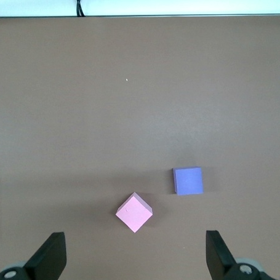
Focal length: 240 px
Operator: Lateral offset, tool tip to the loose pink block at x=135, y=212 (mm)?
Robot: It's 24 mm left.
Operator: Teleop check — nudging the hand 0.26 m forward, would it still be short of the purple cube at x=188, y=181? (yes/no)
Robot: Yes
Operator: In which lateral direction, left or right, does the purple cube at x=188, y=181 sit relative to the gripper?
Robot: Going by the photo, right.
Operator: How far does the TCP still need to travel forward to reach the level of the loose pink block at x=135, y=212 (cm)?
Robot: Close to 37.0 cm.
